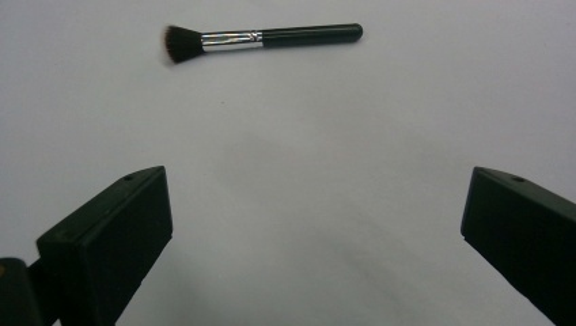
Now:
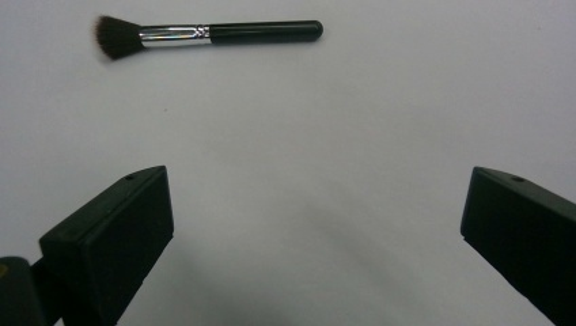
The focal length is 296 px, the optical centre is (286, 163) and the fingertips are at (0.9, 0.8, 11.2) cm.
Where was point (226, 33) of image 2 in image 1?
[276, 36]
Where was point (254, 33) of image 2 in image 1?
[301, 36]
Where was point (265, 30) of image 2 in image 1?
[311, 33]
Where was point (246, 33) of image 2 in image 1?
[294, 36]
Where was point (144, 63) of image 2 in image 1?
[202, 65]
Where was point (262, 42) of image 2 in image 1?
[308, 45]
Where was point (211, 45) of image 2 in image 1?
[263, 48]
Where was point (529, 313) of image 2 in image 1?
out of view
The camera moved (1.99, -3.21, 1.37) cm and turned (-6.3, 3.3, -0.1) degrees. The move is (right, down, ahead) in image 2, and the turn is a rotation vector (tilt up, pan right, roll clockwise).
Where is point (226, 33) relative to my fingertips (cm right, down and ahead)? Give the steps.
Match in image 1: (276, 36)
Lens distortion: small
Without the rotation = (276, 36) rotated by (6.3, -3.3, 0.1) degrees = (258, -5)
Parallax in y = -5 - 33 = -38 px
Pixels from centre = -5 - 163 = -168 px
Depth = (focal length * move down - pixels from centre * move ahead) / parallax = (296 * (-3.21) - (-168) * 1.37) / (-38) = (-950.16 - (-230.16)) / (-38) = -720 / (-38) = 18.9 cm
Right of the camera = (x - centre x) * depth / focal length = (226 - 286) * 18.9 / 296 = -3.8 cm
Down from the camera = (y - centre y) * depth / focal length = (33 - 163) * 18.9 / 296 = -8.3 cm
From the fingertips = (right, down, depth) - fingertips = (-3.8, -8.3, 18.9) - (0.9, 0.8, 11.2) = (-4.7, -9.1, 7.7) cm
Between the fingers? no
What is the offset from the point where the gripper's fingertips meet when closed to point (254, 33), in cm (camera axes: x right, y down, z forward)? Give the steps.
Match in image 1: (301, 36)
Lens distortion: small
Without the rotation = (301, 36) rotated by (6.3, -3.3, 0.1) degrees = (285, -4)
Parallax in y = -4 - 33 = -37 px
Pixels from centre = -4 - 163 = -167 px
Depth = (focal length * move down - pixels from centre * move ahead) / parallax = (296 * (-3.21) - (-167) * 1.37) / (-37) = (-950.16 - (-228.79)) / (-37) = -721.37 / (-37) = 19.5 cm
Right of the camera = (x - centre x) * depth / focal length = (254 - 286) * 19.5 / 296 = -2.1 cm
Down from the camera = (y - centre y) * depth / focal length = (33 - 163) * 19.5 / 296 = -8.6 cm
From the fingertips = (right, down, depth) - fingertips = (-2.1, -8.6, 19.5) - (0.9, 0.8, 11.2) = (-3.0, -9.4, 8.3) cm
Between the fingers? no
